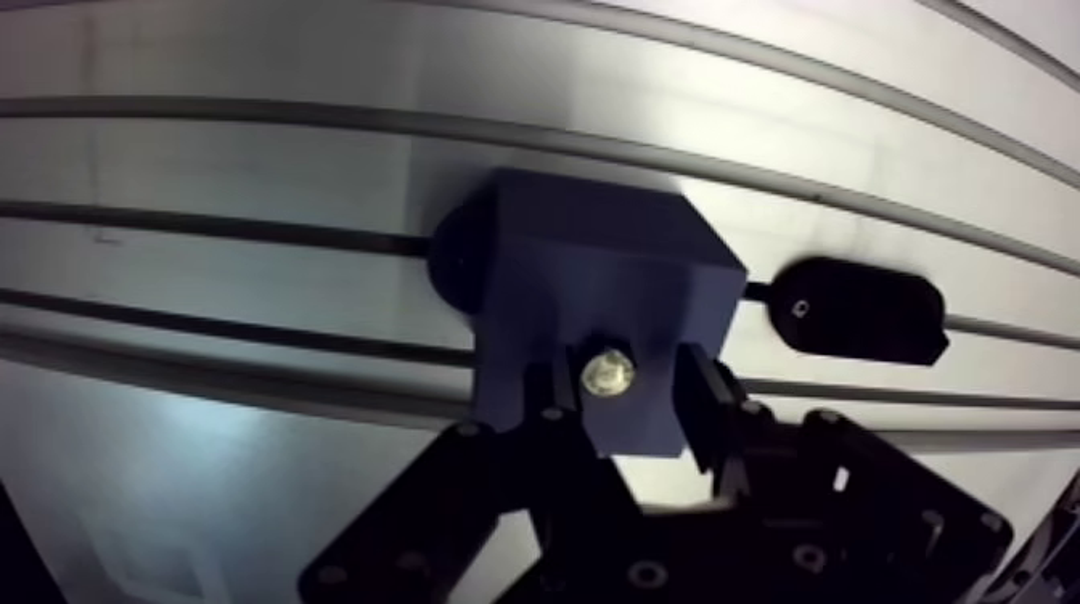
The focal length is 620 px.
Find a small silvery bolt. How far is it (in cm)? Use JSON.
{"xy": [609, 368], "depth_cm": 18.3}
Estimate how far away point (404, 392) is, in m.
0.279
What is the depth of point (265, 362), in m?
0.267
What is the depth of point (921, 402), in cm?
30.1
